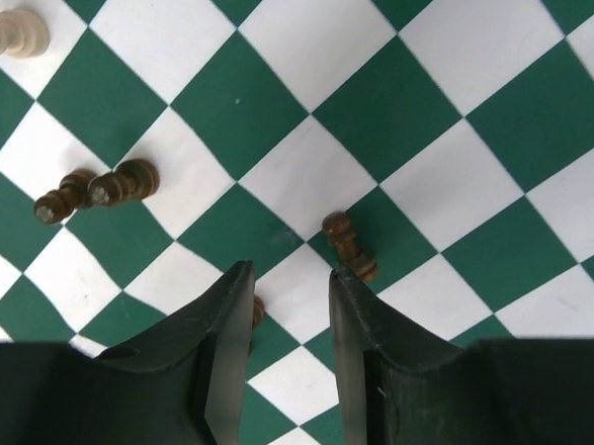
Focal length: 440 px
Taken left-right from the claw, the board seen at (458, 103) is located 6cm to the right.
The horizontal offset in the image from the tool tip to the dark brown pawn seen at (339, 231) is 2cm to the right.
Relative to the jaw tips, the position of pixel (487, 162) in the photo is higher.
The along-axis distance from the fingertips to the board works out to 4cm.
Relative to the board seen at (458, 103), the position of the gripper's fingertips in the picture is lower.
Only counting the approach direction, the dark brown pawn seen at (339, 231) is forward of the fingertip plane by 2cm.
